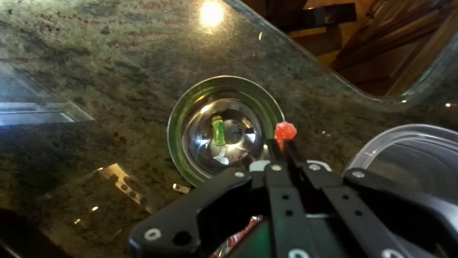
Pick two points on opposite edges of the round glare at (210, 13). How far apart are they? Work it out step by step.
Physical size ≈ 2.8 cm
Edges: (200, 13), (223, 13)
Apparent size = 223 − 200 = 23 px
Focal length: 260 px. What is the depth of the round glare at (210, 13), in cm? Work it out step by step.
Distance = focal length × physical size ÷ apparent size = 260 × 2.8 ÷ 23 = 31.7 cm
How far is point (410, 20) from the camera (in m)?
0.57
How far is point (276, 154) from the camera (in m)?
0.14
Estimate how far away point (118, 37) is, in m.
0.32
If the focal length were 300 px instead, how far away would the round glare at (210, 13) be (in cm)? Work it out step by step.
Distance = focal length × physical size ÷ apparent size = 300 × 2.8 ÷ 23 = 36.5 cm
